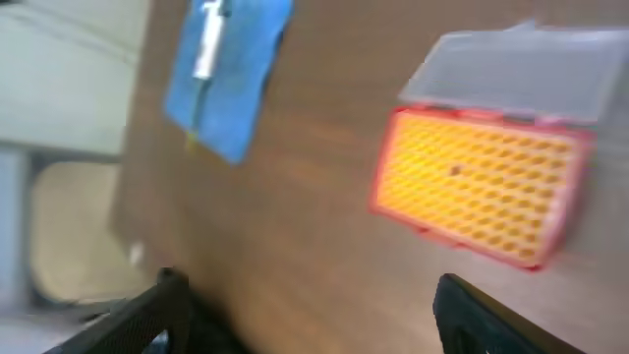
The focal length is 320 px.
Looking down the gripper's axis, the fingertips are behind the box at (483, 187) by 111 mm.
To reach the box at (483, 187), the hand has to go right.
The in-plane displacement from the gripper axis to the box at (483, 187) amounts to 109 mm right and 30 mm down.
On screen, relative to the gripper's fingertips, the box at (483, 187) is higher.
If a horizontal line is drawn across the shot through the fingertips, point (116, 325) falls below it.
